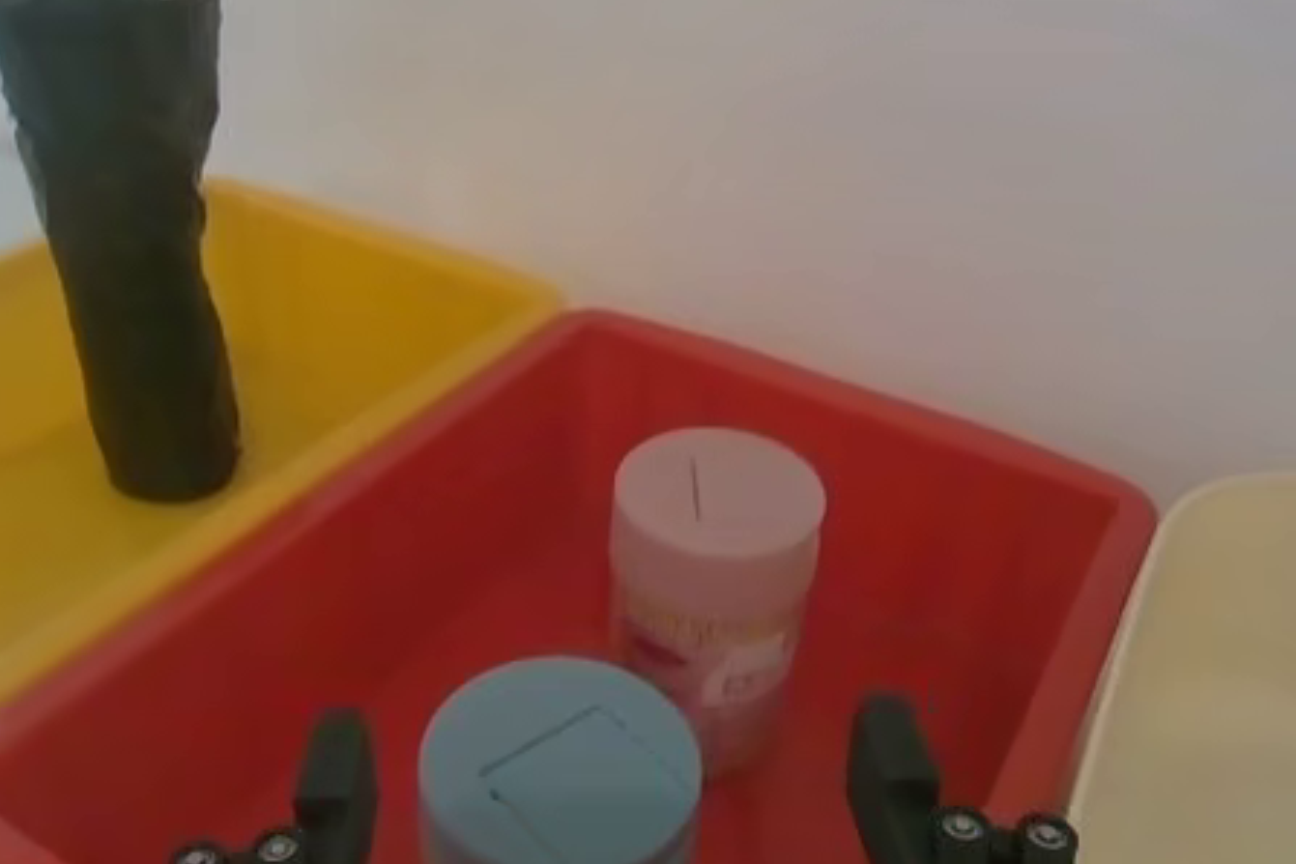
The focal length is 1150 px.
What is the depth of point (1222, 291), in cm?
29.7
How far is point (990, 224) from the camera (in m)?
0.324
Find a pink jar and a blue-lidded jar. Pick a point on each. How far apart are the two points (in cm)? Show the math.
Pink jar: at (717, 572), depth ≈ 22.7 cm
Blue-lidded jar: at (558, 807), depth ≈ 17.8 cm
Difference across the image ≈ 4.6 cm
Depth difference = 22.7 − 17.8 = 4.9 cm
Straight-line distance = √(difference across the image² + depth difference²) = √(4.6² + 4.9²) = 6.7 cm
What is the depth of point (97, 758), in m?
0.233
